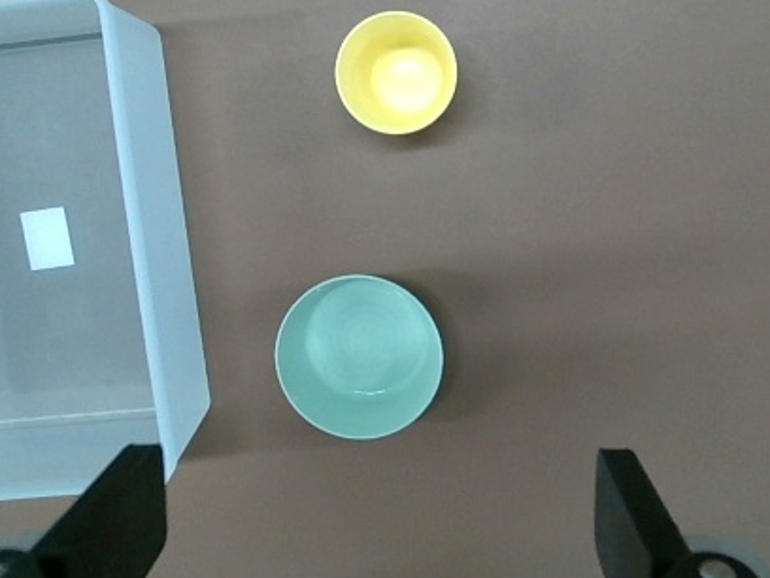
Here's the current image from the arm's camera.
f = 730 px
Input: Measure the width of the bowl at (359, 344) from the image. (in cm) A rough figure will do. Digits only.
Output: 12
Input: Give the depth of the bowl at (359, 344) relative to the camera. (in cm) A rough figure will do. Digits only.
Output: 56
